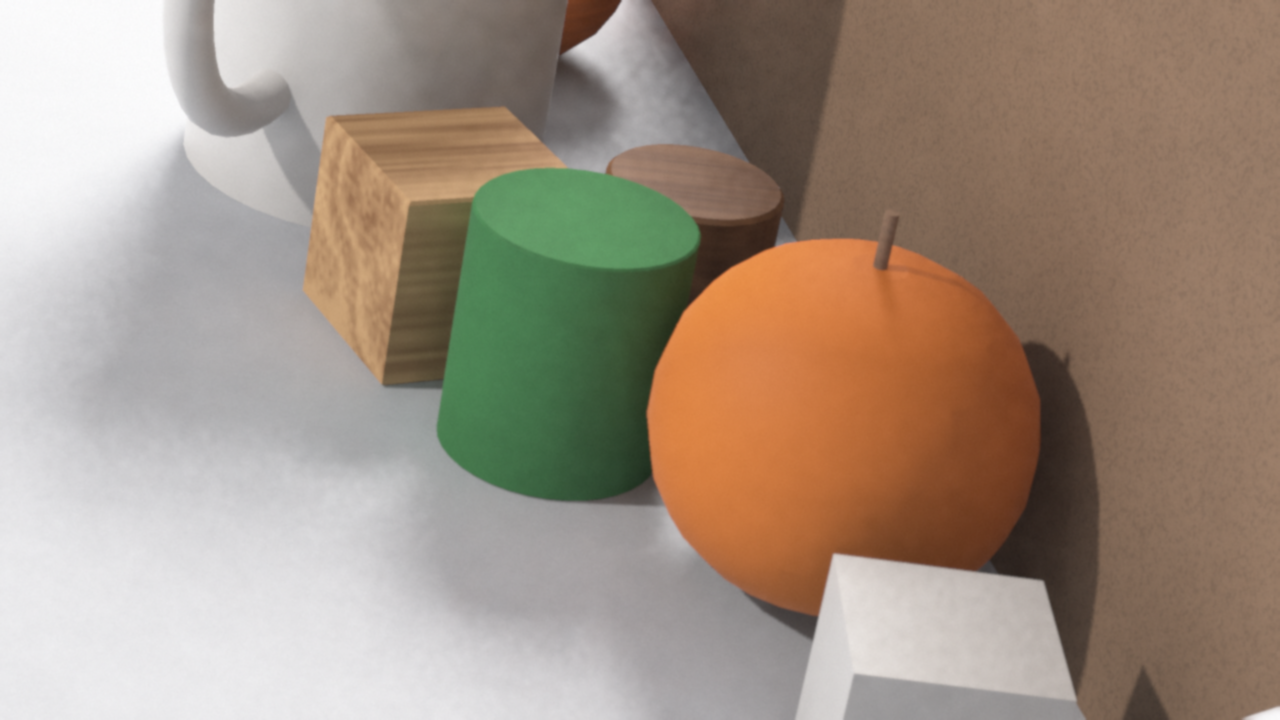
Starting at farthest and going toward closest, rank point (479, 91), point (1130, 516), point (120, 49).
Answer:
point (120, 49), point (479, 91), point (1130, 516)

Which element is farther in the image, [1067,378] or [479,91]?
[479,91]

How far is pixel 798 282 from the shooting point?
52.6cm

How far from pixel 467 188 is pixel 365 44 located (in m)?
0.059

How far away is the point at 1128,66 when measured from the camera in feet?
1.732

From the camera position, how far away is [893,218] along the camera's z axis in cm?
52.6

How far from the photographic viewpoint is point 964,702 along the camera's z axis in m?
0.473

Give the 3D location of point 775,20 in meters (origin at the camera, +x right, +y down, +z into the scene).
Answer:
(0.030, -0.076, 0.706)

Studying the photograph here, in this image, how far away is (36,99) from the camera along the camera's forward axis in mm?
684

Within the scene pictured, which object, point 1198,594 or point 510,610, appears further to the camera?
point 510,610

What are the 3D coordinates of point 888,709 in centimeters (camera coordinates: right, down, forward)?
(3.7, 5.2, 47.3)

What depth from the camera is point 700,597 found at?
548 mm

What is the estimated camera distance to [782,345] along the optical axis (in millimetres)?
518

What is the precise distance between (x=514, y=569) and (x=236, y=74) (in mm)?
151

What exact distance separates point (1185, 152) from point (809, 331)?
67 mm

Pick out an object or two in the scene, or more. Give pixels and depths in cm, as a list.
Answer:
- cylinder [563,331]: 55.3 cm

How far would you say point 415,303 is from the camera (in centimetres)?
59.0

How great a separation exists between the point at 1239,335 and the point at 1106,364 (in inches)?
1.89
